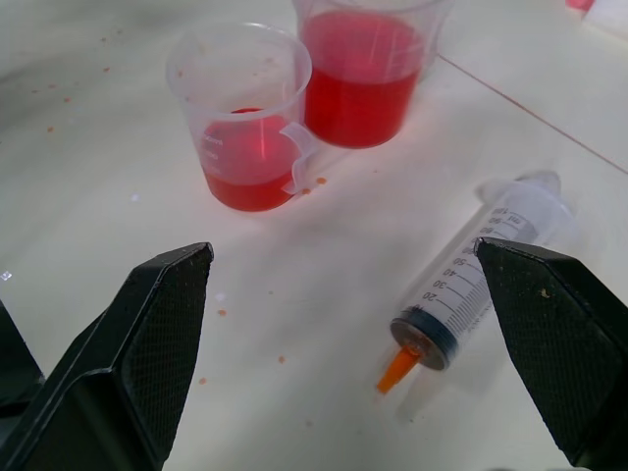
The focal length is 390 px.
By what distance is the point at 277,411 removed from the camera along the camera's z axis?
203 millimetres

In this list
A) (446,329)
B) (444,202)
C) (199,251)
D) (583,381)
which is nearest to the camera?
(583,381)

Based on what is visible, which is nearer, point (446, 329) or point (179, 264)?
point (179, 264)

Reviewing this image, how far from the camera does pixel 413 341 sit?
20.7 cm

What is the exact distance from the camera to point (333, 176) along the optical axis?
0.288 m

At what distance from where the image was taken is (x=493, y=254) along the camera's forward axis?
95 millimetres

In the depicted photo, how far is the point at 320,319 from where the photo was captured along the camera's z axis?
230mm

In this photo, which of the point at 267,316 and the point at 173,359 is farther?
the point at 267,316

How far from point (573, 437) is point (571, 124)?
34.2 centimetres

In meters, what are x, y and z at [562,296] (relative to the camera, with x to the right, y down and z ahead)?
(0.046, 0.011, 0.070)

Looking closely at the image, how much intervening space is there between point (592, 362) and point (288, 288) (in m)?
0.186

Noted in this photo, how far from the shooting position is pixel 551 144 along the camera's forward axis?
1.026ft

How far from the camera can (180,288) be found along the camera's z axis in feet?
0.260

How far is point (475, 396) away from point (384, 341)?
0.055 m

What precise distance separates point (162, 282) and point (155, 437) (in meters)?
0.026

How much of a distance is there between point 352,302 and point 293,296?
0.118 feet

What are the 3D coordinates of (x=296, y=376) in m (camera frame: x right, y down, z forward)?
(-0.006, 0.077, 0.213)

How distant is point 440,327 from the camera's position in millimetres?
196

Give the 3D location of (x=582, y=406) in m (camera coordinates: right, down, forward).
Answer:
(0.047, 0.029, 0.066)

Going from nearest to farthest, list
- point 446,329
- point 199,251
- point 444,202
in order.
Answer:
point 199,251 → point 446,329 → point 444,202

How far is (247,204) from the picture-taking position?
0.258 metres

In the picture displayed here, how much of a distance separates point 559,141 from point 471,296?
19.6cm

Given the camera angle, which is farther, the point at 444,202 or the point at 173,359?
the point at 444,202
